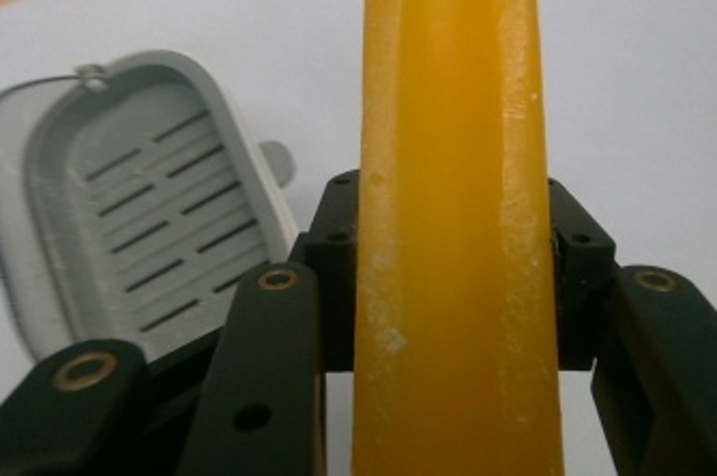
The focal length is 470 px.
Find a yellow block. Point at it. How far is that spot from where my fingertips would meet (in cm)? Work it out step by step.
Where the fingertips would meet: at (430, 198), depth ≈ 10.8 cm
Yellow block: at (456, 417), depth ≈ 7.1 cm
Forward = object depth − fingertip depth = 7.1 − 10.8 = -3.7 cm
Right of the fingertips ≈ 0.2 cm
Down from the fingertips ≈ 3.5 cm
Straight-line distance = √(forward² + right² + down²) = √((-3.7)² + 0.2² + 3.5²) = 5.1 cm
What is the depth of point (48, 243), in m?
0.168
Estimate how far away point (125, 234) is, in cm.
17.3
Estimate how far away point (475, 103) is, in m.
0.083
